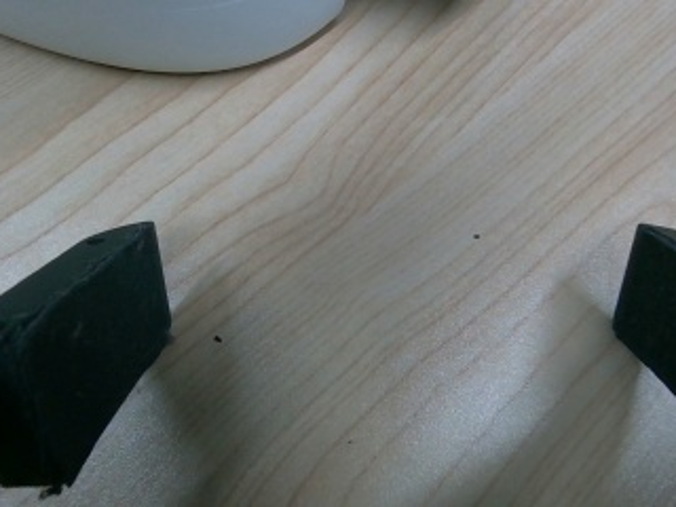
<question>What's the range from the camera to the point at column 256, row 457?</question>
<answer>Approximately 3.4 inches.</answer>
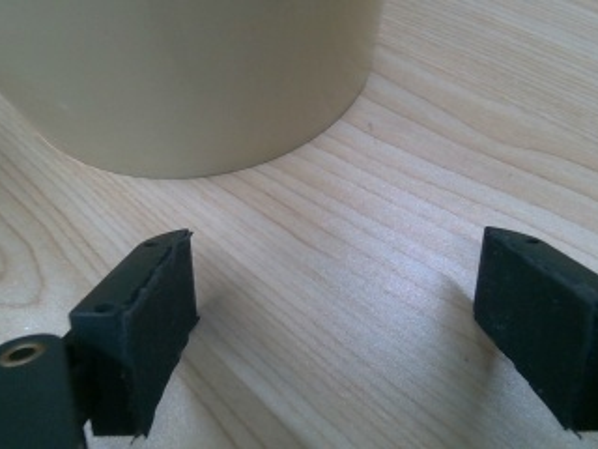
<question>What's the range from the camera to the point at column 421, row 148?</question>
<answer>Approximately 5.1 inches.</answer>
